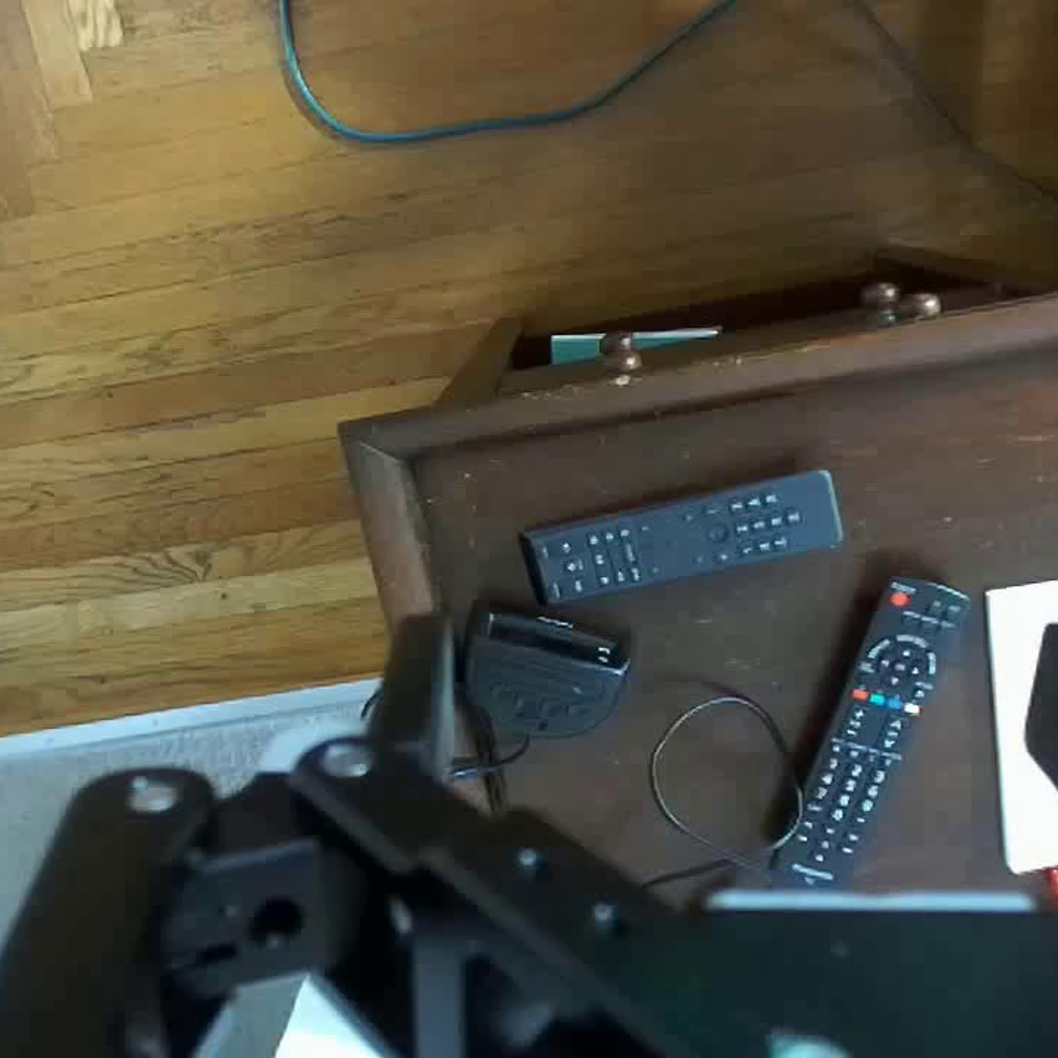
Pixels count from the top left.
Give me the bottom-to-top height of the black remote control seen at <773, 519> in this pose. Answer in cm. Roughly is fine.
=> I'd say 3 cm.
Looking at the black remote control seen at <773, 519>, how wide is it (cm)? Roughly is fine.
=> I'd estimate 4 cm.
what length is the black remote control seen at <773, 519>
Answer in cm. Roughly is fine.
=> 17 cm.
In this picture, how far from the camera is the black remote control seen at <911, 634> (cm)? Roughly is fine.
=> It's 62 cm away.
